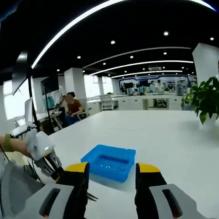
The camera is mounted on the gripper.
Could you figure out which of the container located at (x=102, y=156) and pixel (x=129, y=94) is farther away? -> Pixel (x=129, y=94).
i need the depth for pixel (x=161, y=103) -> 444.4 centimetres.
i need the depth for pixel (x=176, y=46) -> 228.2 centimetres.
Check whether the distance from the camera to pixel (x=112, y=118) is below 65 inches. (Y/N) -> Y.
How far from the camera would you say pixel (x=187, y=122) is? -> 56.7 centimetres.
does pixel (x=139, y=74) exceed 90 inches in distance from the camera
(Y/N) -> Y.
